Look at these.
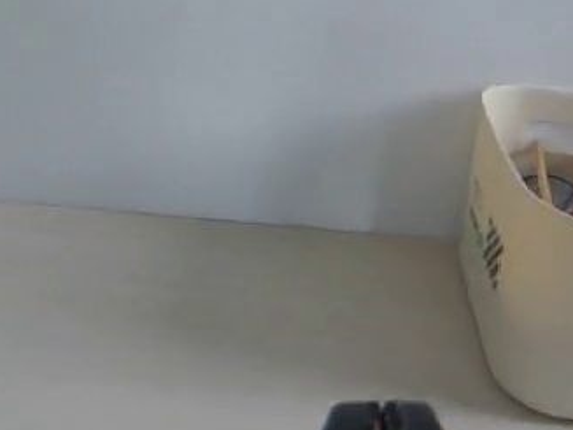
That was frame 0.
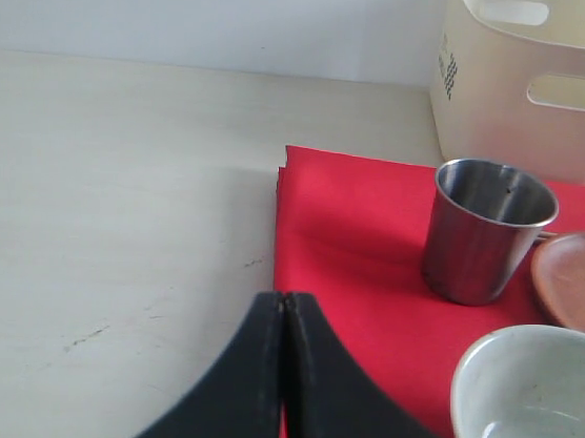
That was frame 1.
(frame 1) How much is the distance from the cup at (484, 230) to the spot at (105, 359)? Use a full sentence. The distance of the cup at (484, 230) from the spot at (105, 359) is about 9.4 in.
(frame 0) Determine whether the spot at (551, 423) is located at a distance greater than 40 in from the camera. no
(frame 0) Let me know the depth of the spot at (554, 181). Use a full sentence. The distance from the camera to the spot at (554, 181) is 26.3 in.
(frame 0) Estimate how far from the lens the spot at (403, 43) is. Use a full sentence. The z-distance from the camera to the spot at (403, 43) is 25.5 in.
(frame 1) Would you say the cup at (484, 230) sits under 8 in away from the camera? no
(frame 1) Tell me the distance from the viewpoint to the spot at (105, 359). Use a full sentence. In camera coordinates, the spot at (105, 359) has a depth of 12.3 in.
